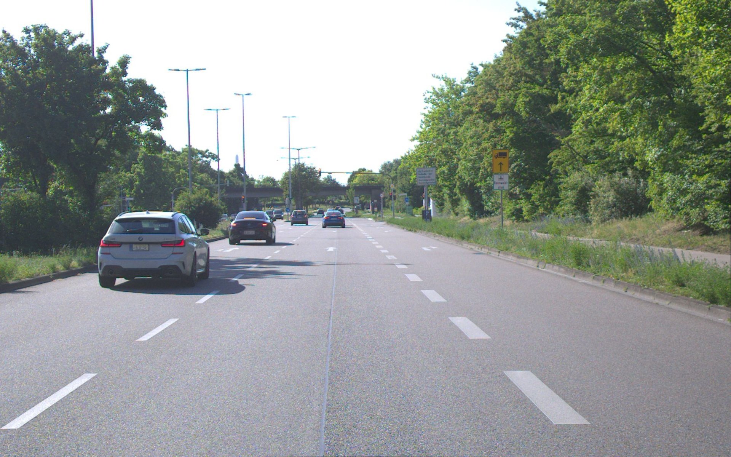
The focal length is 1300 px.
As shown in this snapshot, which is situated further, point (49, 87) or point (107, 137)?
point (107, 137)

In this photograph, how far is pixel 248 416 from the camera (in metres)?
9.67

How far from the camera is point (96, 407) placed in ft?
33.3

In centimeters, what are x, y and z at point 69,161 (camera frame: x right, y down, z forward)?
(-875, -184, 3884)

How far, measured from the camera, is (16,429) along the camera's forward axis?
29.9ft

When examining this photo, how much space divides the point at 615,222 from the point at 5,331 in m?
36.7

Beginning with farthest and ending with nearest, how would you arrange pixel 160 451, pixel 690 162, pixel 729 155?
pixel 690 162 > pixel 729 155 > pixel 160 451

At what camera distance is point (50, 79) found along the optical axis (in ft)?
121

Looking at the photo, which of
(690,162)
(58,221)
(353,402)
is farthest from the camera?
(690,162)

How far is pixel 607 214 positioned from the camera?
166 ft

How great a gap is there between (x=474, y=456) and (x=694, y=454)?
4.56 feet

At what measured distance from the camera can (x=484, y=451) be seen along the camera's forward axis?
8.34 m

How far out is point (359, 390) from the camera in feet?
36.4

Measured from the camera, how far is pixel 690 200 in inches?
1508

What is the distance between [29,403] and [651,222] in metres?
39.1

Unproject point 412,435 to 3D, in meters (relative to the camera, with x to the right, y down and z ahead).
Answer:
(0.34, 1.43, 8.88)

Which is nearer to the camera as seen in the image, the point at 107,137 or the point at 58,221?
the point at 58,221

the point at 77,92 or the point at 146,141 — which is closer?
the point at 77,92

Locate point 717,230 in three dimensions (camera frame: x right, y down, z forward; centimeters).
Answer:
(1037, 21, 3820)

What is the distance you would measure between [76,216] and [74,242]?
1.28 m

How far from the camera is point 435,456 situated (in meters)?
8.14

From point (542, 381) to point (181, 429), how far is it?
12.4 feet

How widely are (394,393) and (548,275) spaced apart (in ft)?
61.3
